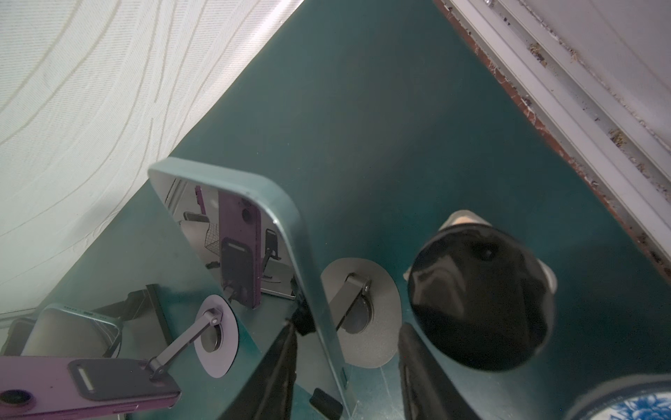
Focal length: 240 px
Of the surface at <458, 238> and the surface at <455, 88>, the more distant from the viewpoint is the surface at <455, 88>.
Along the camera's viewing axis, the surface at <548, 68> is 0.201 m out.
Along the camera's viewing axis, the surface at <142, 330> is 0.352 m out.
